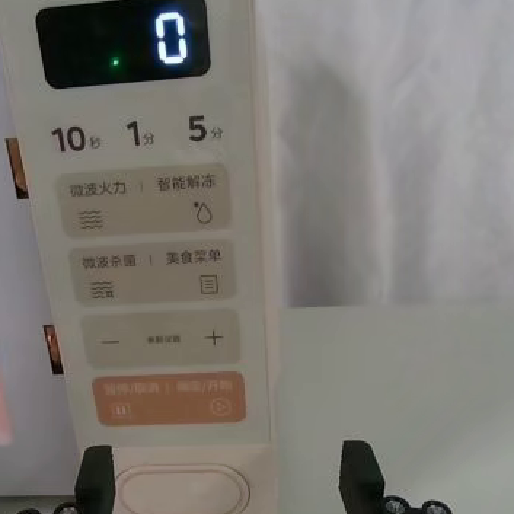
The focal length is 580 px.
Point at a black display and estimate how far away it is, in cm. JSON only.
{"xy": [140, 40], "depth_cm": 17.5}
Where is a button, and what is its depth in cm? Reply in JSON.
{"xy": [203, 491], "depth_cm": 23.9}
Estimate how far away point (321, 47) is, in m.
0.488
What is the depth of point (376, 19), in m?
0.475
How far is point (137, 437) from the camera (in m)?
0.231
